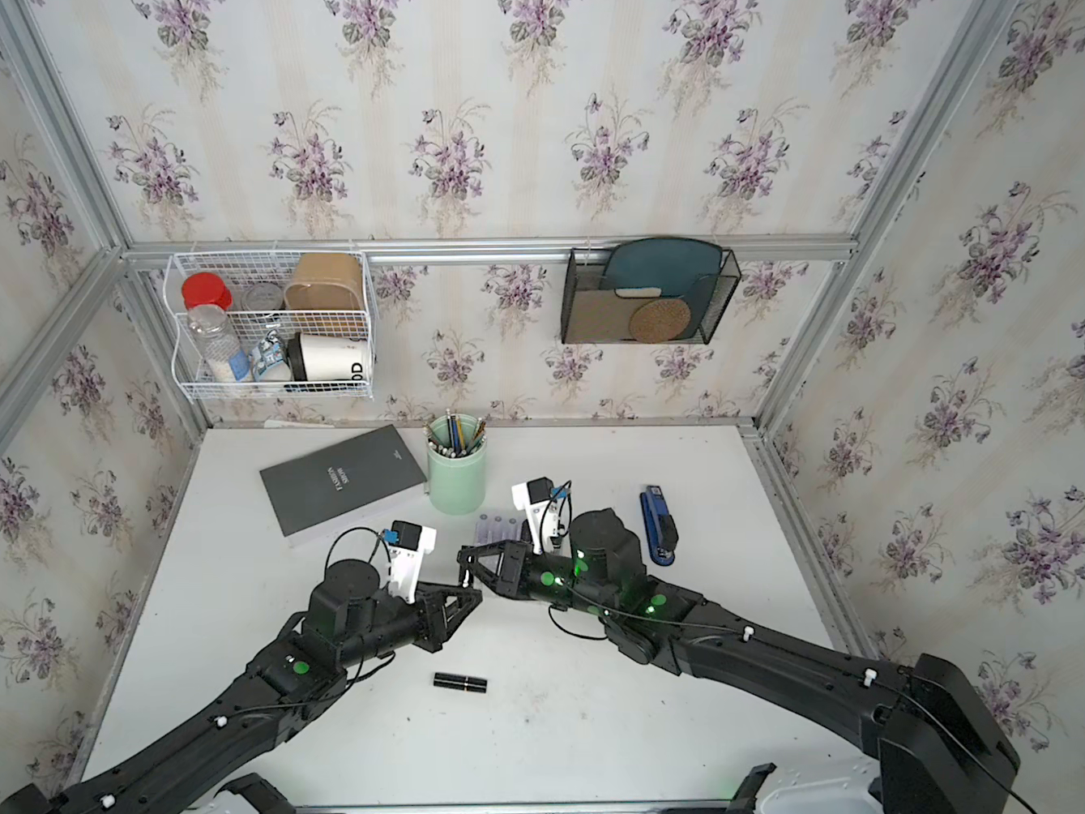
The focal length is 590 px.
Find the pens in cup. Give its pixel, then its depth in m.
(449, 440), 1.041 m
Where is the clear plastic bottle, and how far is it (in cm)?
(216, 338), 87.8 cm
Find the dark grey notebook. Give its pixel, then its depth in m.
(306, 490), 1.072 m
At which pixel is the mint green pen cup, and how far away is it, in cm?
(456, 444), 106.1 cm
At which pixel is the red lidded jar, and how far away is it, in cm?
(198, 289), 93.3 cm
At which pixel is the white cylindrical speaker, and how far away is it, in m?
(314, 356), 0.946 m
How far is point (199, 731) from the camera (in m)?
0.499
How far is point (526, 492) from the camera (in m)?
0.714
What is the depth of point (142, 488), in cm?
106.8
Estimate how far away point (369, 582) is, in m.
0.603
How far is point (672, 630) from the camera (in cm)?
57.4
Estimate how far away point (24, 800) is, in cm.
41.9
